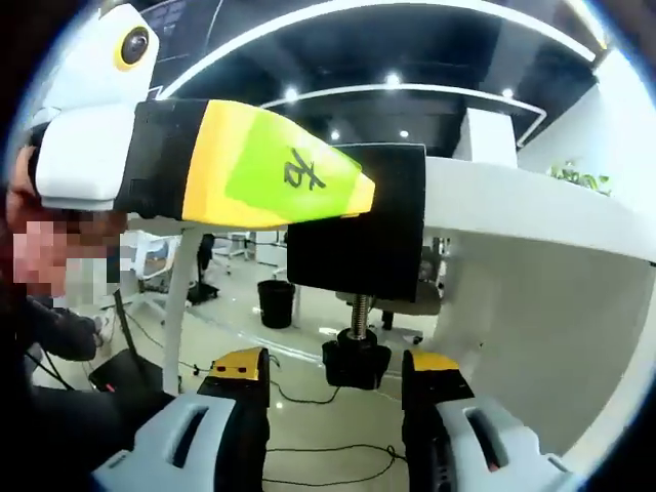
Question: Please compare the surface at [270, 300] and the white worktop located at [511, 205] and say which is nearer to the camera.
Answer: The white worktop located at [511, 205], I think.

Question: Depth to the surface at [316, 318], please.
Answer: Somewhere near 154.8 centimetres.

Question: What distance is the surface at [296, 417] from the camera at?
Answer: Maybe 61.7 centimetres.

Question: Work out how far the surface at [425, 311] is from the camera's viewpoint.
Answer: It's about 84.9 centimetres away.

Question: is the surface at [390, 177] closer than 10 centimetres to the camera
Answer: yes

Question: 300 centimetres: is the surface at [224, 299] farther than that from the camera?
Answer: no

